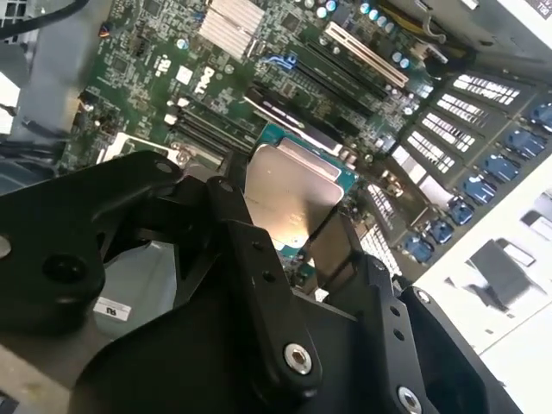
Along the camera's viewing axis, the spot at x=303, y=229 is 15.1 cm out.
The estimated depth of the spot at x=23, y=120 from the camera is 34.9 cm.
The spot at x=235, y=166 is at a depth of 13.4 cm.
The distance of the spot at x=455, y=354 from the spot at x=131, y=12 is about 33.4 cm.
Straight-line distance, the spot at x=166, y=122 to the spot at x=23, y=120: 15.8 cm.
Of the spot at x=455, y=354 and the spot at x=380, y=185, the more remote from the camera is the spot at x=380, y=185.
